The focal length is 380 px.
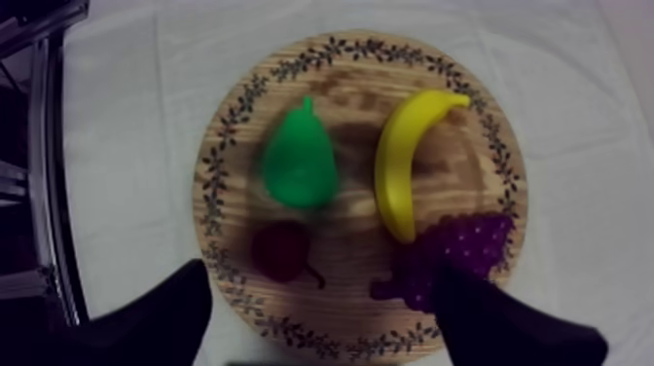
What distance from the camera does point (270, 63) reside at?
33.2 cm

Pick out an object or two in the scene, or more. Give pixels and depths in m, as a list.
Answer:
- banana (404, 161): 0.299 m
- pear (300, 161): 0.278 m

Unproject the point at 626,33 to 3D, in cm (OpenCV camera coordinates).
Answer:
(39.3, -20.6, 37.5)

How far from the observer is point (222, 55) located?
33.6cm

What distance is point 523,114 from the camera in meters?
0.348

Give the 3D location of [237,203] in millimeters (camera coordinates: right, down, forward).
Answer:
(-85, 16, 315)

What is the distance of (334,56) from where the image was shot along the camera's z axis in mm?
338

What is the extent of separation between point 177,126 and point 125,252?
0.128 m

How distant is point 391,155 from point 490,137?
10.9cm

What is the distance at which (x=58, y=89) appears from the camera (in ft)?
1.064

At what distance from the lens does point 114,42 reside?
1.085ft

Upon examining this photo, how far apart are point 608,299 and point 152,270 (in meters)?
0.477

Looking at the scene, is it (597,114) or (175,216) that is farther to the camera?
(597,114)

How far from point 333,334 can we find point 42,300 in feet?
0.968

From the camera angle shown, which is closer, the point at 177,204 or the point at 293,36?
the point at 177,204

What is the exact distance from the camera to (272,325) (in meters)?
0.299

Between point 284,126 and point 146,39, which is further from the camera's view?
point 146,39

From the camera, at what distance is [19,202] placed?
303 millimetres
